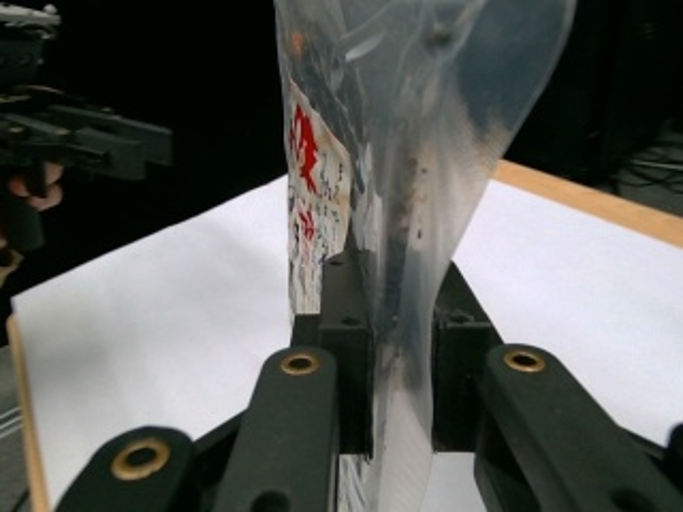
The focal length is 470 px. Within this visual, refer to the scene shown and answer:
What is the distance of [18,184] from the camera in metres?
0.303

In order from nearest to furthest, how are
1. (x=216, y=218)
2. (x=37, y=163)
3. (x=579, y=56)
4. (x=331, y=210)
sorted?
(x=331, y=210) < (x=37, y=163) < (x=216, y=218) < (x=579, y=56)

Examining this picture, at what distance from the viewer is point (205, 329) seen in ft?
1.342

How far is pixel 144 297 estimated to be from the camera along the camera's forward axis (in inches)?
18.12

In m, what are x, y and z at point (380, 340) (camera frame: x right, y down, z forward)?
(0.007, 0.015, 0.082)

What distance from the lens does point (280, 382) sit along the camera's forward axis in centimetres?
6.7

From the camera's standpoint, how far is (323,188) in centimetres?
14.0

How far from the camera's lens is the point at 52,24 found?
0.313 m

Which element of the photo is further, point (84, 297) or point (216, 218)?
point (216, 218)

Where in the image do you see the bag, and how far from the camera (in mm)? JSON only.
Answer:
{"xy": [398, 161], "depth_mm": 72}

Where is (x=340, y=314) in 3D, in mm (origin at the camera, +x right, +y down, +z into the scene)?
(0, 10, 82)

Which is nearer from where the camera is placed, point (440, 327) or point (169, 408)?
point (440, 327)

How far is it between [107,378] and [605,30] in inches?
60.39

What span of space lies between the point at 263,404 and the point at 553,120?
5.726 ft

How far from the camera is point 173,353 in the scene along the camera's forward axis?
393 millimetres

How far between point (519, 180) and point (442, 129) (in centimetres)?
54.0

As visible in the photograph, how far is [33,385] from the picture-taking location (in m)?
0.389

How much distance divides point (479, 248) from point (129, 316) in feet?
1.111
